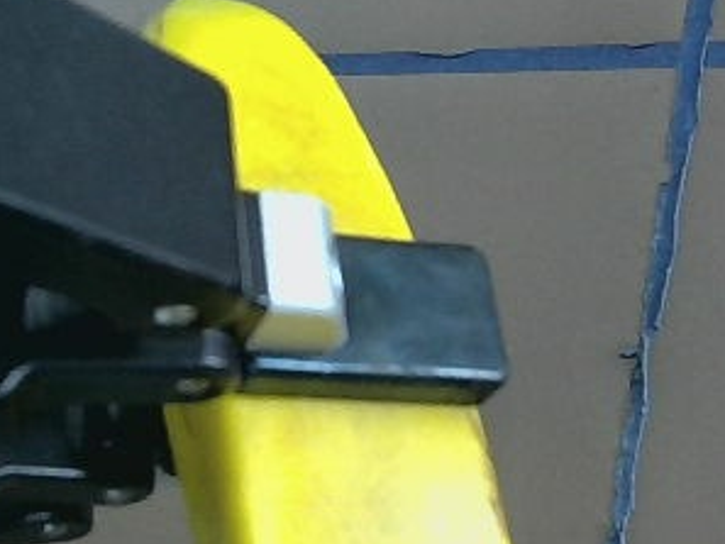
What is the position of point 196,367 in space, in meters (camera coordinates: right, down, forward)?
(-0.021, 0.012, 0.140)

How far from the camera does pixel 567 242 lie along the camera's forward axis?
0.42 m

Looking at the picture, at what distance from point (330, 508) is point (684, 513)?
0.27m

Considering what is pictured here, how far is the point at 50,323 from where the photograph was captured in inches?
5.64

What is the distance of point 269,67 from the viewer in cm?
18.0

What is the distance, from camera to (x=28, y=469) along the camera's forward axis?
0.17 meters

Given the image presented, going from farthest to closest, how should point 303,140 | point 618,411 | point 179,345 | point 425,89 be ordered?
point 425,89, point 618,411, point 303,140, point 179,345

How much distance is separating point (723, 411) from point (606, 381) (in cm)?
4.0

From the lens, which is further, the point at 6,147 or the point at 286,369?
the point at 286,369

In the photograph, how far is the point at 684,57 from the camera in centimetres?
42.0

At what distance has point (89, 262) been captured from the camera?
0.12m

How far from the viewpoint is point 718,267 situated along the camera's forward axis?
39.6 cm

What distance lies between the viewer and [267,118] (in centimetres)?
17.3

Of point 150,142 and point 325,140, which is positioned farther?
point 325,140

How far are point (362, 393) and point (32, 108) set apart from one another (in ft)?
0.19

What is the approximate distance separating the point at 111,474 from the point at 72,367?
39 mm

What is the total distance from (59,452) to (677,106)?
0.31 metres

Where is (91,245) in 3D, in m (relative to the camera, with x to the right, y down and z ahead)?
(-0.030, -0.003, 0.122)

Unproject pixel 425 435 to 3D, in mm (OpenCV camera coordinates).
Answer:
(9, 22, 154)

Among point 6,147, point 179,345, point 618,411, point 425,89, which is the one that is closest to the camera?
point 6,147

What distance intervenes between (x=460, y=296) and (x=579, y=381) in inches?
10.15

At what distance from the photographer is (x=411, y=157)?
0.46 metres

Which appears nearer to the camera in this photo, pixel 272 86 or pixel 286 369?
pixel 286 369
